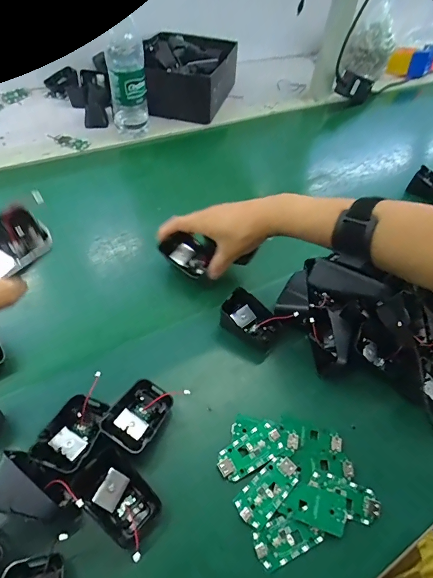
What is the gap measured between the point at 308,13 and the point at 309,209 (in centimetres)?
73.2

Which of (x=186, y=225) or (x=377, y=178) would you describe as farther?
(x=377, y=178)

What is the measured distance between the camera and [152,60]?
71.7 cm

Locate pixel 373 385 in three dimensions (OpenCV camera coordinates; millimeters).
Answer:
(167, 103, 389)

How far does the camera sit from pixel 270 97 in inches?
38.43

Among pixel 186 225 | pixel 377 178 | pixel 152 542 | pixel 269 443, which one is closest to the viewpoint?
pixel 152 542

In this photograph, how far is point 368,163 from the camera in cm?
72.6

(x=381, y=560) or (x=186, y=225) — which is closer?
(x=381, y=560)

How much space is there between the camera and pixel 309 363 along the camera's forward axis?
1.355ft

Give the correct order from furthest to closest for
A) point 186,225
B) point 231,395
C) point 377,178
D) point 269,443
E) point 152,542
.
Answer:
point 377,178
point 186,225
point 231,395
point 269,443
point 152,542

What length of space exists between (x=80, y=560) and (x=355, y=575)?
0.735ft

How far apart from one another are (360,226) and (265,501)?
0.259 metres

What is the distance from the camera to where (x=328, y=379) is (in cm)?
40.4

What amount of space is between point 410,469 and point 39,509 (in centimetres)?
32.7

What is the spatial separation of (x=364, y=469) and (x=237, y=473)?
122mm

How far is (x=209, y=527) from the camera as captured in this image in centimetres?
31.2

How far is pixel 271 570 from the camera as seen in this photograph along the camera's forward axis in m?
0.298

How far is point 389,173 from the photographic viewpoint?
27.48 inches

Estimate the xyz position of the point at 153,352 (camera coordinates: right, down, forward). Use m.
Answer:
(-0.085, 0.085, 0.488)

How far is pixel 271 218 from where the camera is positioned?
1.262 feet

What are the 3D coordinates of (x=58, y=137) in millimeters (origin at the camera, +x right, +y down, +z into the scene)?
(-289, -276, 666)

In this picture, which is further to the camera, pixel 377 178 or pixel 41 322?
pixel 377 178

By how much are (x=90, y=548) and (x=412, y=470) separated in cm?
29.5
